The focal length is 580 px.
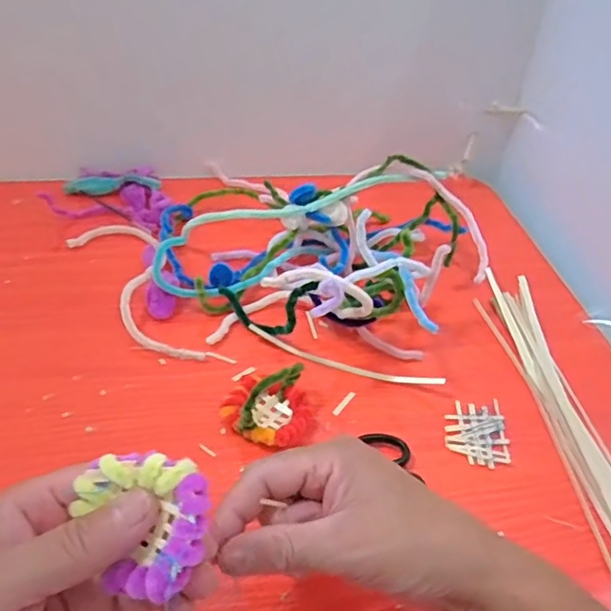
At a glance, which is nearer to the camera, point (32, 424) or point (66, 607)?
point (66, 607)

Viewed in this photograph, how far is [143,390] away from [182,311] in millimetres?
87

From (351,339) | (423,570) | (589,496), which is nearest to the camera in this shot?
(423,570)

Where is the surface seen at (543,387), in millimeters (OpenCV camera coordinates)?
(182, 64, 438)

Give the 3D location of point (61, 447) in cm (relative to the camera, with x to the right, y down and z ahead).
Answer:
(-15.9, 9.4, 37.4)

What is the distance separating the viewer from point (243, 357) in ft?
1.472

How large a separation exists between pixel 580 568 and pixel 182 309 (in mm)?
345

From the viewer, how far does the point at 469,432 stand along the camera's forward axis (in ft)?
1.328

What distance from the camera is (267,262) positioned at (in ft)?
1.668

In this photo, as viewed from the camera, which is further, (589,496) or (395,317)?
(395,317)

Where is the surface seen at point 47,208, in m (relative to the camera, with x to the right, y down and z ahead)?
(-0.243, -0.087, 0.576)

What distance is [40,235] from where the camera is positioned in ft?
1.818

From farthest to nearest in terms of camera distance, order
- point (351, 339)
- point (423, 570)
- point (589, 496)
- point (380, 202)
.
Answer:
point (380, 202) → point (351, 339) → point (589, 496) → point (423, 570)

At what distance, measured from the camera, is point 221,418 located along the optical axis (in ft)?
1.307

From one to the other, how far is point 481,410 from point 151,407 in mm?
238

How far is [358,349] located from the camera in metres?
0.468

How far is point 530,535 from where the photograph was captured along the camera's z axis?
352 mm

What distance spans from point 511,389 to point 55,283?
0.379 metres

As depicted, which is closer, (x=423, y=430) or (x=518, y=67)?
(x=423, y=430)

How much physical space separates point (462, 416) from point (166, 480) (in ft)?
0.887

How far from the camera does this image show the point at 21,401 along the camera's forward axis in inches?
15.80

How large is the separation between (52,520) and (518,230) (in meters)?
0.536

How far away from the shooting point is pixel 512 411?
1.386ft
